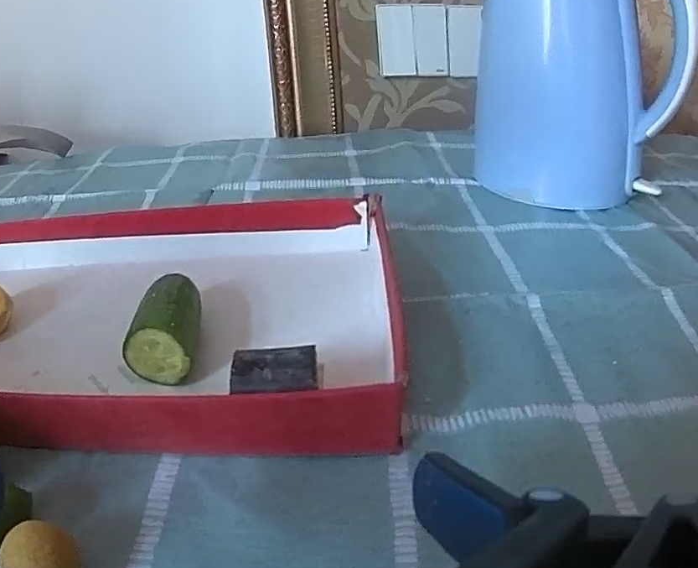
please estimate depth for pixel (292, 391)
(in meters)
around 0.23 m
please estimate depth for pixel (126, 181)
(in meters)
around 0.57 m
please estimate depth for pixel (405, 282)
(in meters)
around 0.37 m
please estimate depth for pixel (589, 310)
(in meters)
around 0.34 m
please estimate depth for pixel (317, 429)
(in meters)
around 0.23 m
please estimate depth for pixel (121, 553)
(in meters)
around 0.19 m
